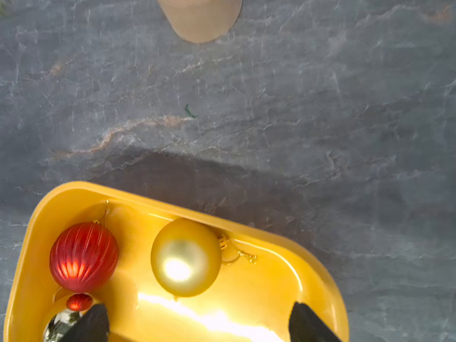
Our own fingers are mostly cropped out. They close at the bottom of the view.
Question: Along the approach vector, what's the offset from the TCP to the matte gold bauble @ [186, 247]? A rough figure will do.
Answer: about 3 inches

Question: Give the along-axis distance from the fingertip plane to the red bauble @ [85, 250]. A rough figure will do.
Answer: about 4 inches

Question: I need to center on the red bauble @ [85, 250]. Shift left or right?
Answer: left

